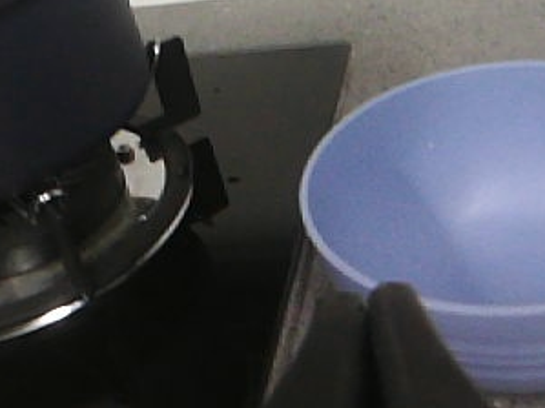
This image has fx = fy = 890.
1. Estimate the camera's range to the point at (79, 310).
Roughly 40.4 centimetres from the viewpoint.
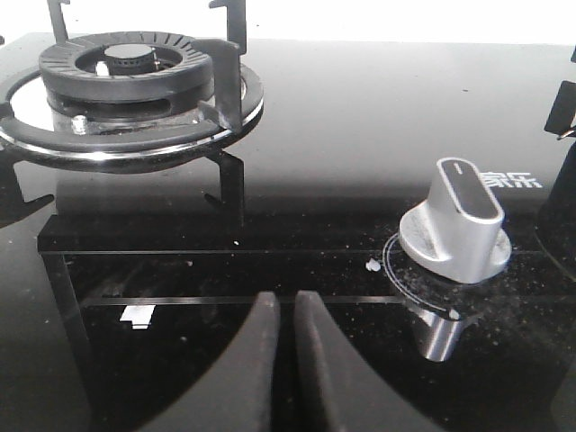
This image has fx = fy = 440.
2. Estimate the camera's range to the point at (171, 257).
Roughly 18.9 centimetres from the viewpoint.
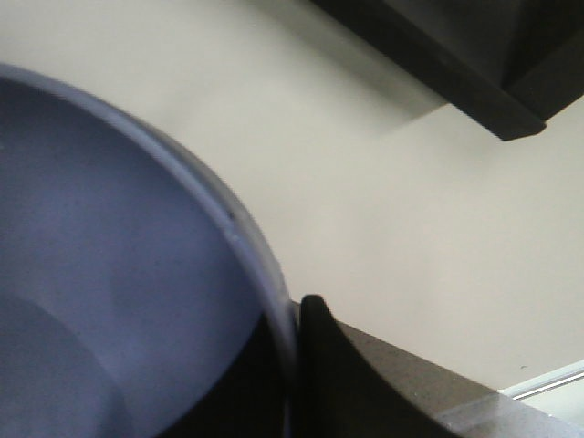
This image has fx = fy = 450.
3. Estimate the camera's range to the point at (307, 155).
Roughly 38.1 centimetres from the viewpoint.
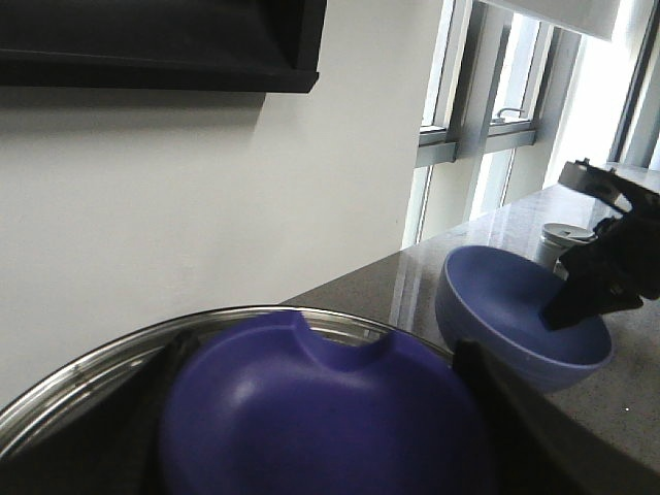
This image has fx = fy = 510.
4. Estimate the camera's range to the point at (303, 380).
Roughly 9.5 centimetres from the viewpoint.
